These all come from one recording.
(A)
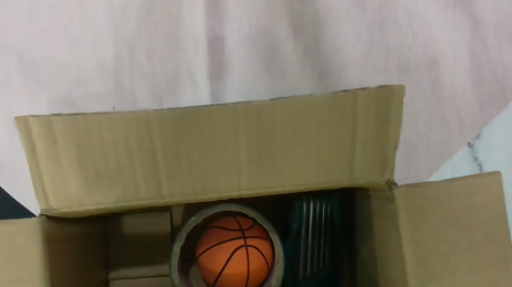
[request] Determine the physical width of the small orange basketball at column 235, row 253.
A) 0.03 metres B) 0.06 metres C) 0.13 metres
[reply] B
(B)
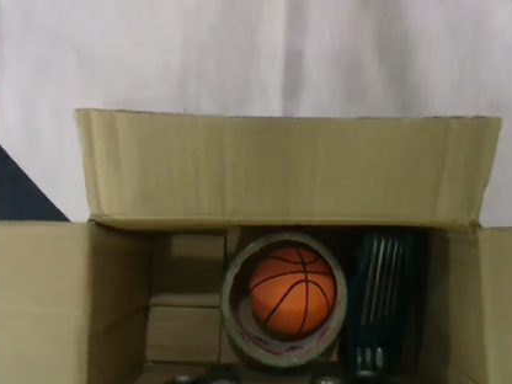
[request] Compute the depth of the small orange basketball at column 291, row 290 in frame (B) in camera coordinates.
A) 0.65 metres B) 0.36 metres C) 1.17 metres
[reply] B
